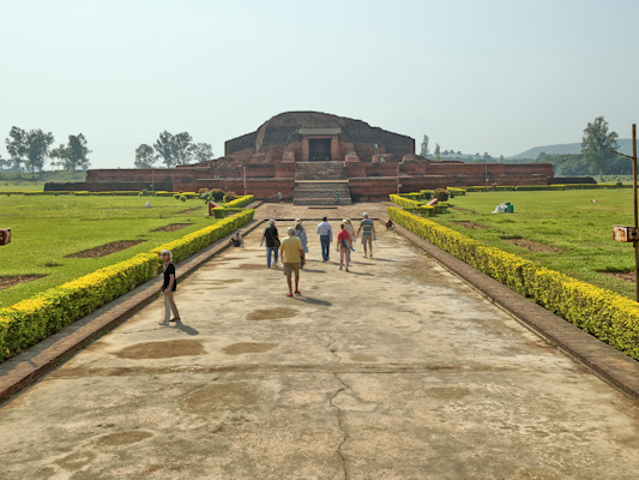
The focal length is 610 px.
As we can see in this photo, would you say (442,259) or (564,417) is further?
(442,259)

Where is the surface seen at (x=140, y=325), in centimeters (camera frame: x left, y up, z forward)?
(242, -116, 831)

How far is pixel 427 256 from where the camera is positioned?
50.8ft

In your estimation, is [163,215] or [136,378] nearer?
[136,378]

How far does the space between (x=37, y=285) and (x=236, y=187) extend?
32.5 metres

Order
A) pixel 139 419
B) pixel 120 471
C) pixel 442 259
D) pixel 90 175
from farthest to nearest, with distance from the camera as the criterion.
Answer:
pixel 90 175, pixel 442 259, pixel 139 419, pixel 120 471

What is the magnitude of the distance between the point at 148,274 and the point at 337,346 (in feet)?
18.7

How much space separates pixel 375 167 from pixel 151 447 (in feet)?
158

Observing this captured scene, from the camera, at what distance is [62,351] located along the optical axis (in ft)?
22.1

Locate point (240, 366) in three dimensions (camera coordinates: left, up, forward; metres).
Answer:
(0.82, -1.31, 6.37)

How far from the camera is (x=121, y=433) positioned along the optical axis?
15.4 feet

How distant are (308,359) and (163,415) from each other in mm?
1960

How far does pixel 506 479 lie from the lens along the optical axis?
13.0 ft

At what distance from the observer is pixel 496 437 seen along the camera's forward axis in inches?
181

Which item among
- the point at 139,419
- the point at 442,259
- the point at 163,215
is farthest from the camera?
the point at 163,215

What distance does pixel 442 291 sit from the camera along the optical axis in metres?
10.7

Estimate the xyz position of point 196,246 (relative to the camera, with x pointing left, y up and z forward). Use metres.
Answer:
(3.17, -0.17, 15.76)

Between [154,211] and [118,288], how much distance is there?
2279cm

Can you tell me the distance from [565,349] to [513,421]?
235cm

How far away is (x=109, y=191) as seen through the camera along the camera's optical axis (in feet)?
177

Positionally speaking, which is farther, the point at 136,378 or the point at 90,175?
the point at 90,175

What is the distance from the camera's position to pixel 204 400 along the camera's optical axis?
539 centimetres

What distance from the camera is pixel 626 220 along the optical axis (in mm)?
23078
